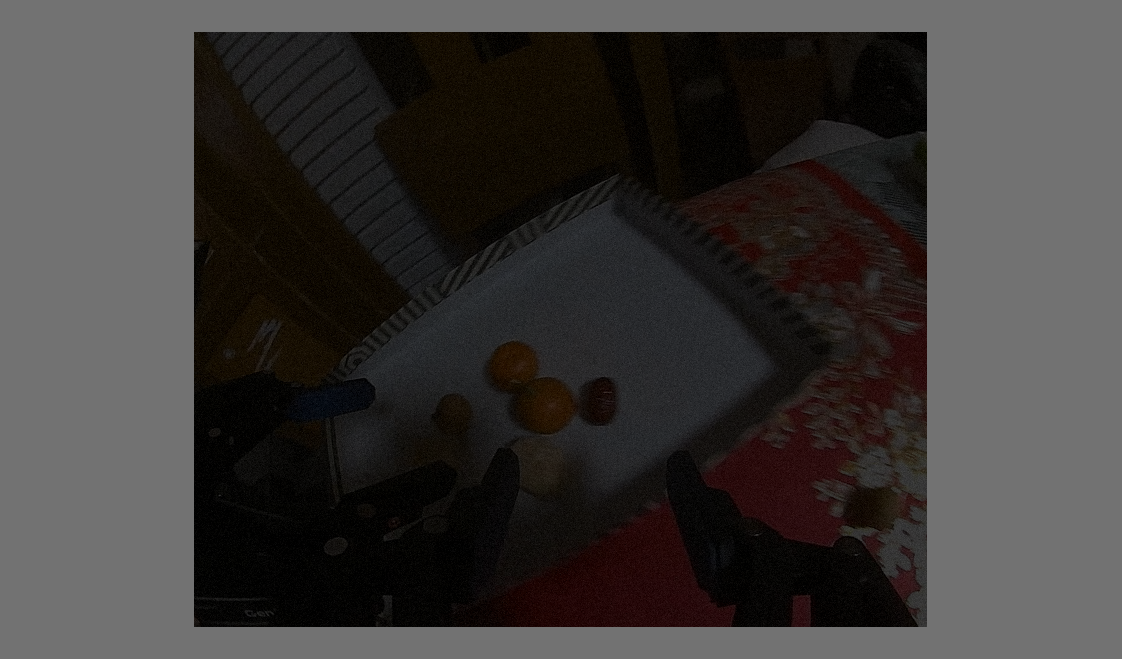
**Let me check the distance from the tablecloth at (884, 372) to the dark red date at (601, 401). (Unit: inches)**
7.6 in

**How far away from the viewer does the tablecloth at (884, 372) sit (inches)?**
6.2 in

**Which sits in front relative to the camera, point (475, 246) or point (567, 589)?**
point (567, 589)

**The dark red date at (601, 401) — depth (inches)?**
7.8 in

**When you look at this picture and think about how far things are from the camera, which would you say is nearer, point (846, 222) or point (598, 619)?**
point (598, 619)

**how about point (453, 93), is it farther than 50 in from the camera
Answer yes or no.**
no

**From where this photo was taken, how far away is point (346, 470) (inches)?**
9.3 in

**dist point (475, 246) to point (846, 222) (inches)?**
22.9 in

